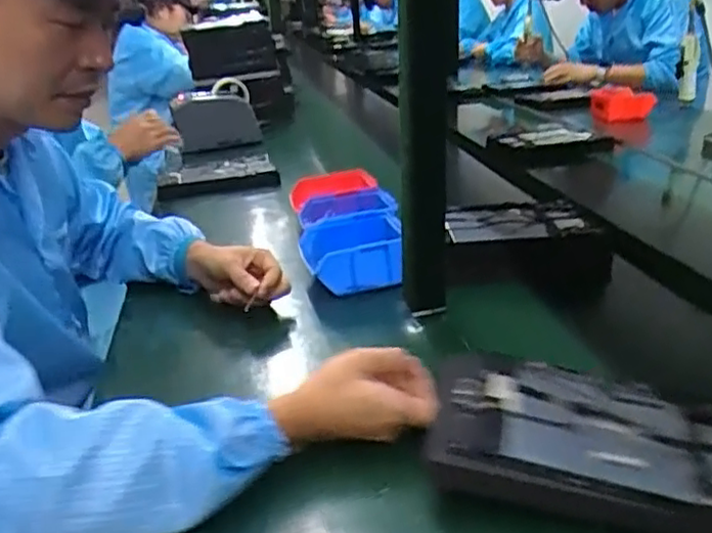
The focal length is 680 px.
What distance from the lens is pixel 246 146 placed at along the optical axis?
1739 millimetres

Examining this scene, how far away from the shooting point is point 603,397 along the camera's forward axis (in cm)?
59.2

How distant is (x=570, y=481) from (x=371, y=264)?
42.6cm

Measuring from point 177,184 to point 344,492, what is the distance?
0.977 m

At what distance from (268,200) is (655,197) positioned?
3.014ft

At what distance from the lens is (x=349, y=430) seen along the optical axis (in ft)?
1.867

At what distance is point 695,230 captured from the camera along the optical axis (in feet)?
5.303

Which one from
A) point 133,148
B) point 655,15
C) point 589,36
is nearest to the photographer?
point 133,148

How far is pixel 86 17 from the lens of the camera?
0.576 m

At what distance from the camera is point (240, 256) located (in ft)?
2.792

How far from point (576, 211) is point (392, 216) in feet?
0.874

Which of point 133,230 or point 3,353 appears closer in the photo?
point 3,353

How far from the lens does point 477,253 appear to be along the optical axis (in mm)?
892

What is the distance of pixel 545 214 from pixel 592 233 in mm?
90

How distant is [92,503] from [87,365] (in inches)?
14.46

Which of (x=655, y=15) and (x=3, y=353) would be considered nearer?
(x=3, y=353)

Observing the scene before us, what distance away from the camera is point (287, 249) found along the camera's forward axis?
1.070 metres

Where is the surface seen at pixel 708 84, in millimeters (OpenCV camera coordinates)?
(1029, -532, 1978)

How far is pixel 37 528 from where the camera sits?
1.511 feet

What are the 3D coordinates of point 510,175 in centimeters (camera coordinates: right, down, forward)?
(35.7, -21.0, 156.6)

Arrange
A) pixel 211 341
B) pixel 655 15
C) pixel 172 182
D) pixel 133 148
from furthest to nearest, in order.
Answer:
1. pixel 655 15
2. pixel 172 182
3. pixel 133 148
4. pixel 211 341

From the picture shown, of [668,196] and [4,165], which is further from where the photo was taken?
[668,196]

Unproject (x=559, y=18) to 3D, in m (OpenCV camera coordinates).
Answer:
(0.662, -0.807, 2.206)
